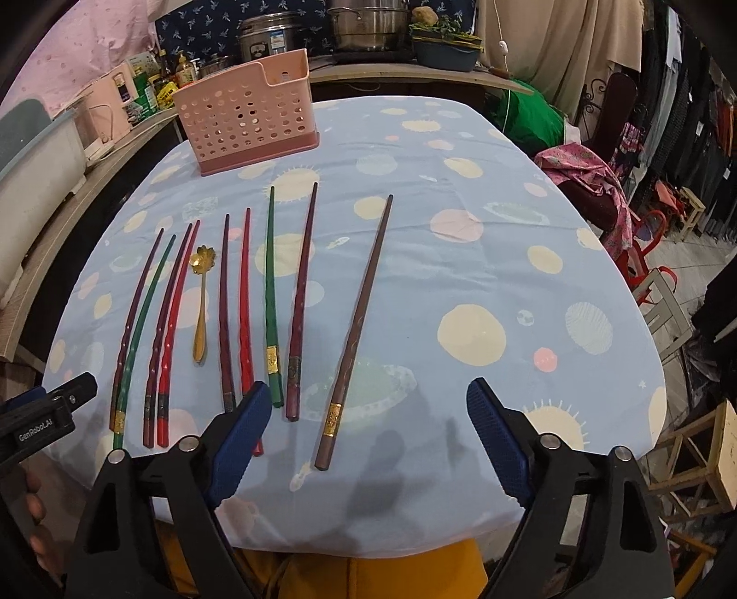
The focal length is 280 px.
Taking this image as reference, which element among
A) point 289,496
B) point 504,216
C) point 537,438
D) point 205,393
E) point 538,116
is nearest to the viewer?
point 537,438

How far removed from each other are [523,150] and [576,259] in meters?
0.965

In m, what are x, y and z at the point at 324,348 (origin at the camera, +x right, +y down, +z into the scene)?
(-0.030, 0.025, 0.186)

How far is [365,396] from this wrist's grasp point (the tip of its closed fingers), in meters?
0.041

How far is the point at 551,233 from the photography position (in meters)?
0.237

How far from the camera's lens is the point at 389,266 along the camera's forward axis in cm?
22.0

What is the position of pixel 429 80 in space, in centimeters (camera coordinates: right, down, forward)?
(18.8, -72.4, 67.4)

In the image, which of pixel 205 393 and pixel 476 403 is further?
pixel 205 393

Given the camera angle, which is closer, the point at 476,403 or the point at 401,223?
the point at 476,403

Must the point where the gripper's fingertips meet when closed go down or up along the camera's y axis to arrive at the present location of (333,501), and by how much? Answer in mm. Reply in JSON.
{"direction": "down", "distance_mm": 70}

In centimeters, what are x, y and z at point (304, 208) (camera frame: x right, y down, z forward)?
(-6.6, -10.1, 26.8)

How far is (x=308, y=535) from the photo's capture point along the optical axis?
4.75 inches

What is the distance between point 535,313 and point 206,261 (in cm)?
28.3

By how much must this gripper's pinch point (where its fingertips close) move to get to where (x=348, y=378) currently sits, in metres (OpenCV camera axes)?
(-0.015, 0.005, 0.042)

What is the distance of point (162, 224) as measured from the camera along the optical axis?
0.937 feet

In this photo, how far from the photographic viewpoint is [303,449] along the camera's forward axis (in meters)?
0.150

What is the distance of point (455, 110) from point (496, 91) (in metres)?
0.577

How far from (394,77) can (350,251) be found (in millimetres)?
786

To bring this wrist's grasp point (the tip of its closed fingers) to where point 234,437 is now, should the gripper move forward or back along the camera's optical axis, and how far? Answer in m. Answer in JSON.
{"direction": "back", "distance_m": 0.055}

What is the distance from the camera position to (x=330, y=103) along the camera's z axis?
485 millimetres

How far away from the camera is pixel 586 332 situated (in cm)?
17.8

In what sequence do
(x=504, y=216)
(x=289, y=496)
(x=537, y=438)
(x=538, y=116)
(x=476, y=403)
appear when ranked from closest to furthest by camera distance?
1. (x=537, y=438)
2. (x=476, y=403)
3. (x=289, y=496)
4. (x=504, y=216)
5. (x=538, y=116)

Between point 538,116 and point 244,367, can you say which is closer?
point 244,367

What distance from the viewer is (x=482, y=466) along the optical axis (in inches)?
5.44

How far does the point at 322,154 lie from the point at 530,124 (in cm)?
91.4

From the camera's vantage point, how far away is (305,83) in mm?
271

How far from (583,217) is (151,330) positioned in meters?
1.238
